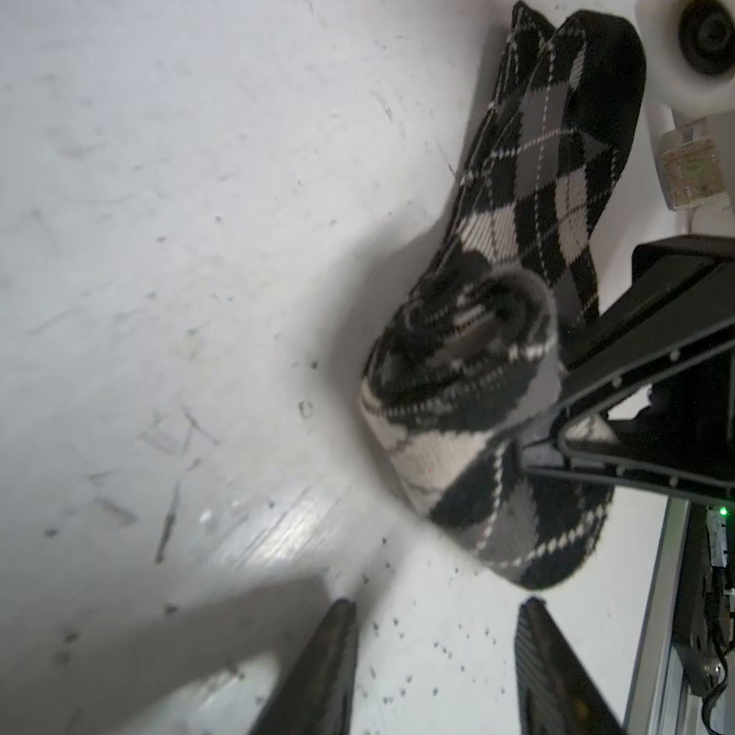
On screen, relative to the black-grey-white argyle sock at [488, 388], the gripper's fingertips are lower.
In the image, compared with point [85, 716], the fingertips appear higher.
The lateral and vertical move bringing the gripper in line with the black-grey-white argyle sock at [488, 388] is 12 millimetres right and 43 millimetres up.
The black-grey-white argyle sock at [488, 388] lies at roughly 90 millimetres from the camera.
